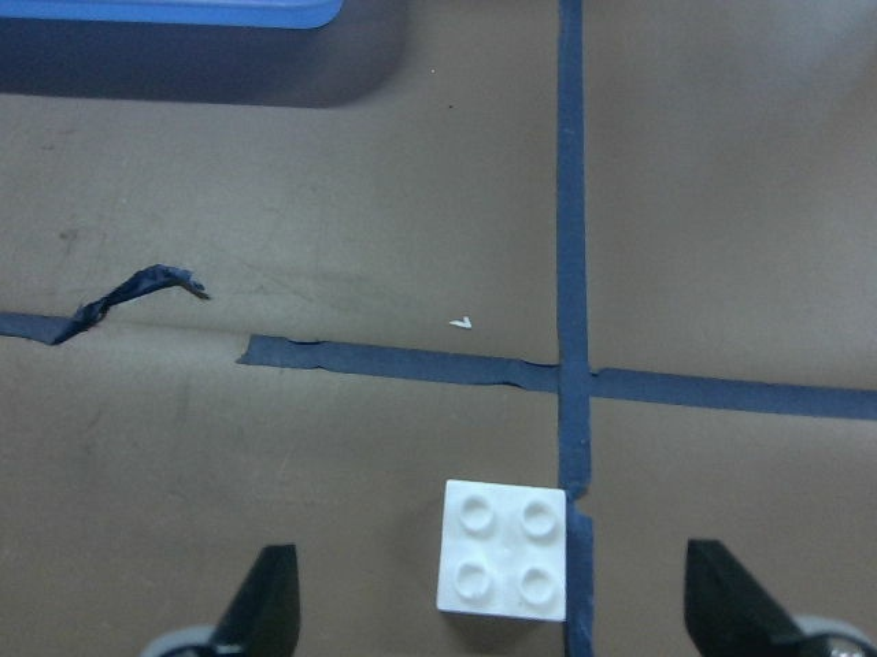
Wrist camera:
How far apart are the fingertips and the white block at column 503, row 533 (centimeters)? Around 0.8 cm to the white block at column 503, row 533.
